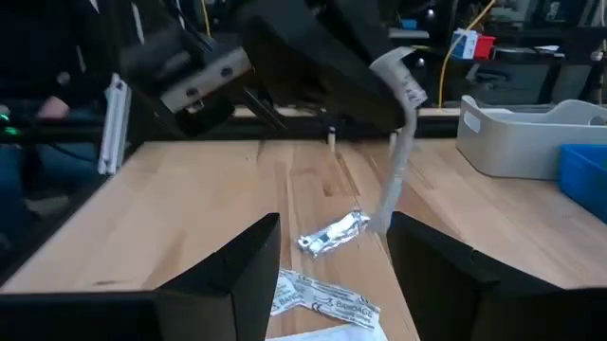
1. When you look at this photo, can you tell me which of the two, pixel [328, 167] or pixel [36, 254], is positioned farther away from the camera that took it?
pixel [328, 167]
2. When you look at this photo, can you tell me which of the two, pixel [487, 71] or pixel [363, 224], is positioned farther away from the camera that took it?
pixel [487, 71]
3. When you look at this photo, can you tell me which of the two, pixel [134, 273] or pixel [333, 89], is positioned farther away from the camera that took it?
pixel [134, 273]
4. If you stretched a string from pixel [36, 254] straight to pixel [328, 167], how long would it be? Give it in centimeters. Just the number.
33.0
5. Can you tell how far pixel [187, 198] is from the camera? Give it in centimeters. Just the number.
36.0
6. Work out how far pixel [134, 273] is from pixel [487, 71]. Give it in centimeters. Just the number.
377.5
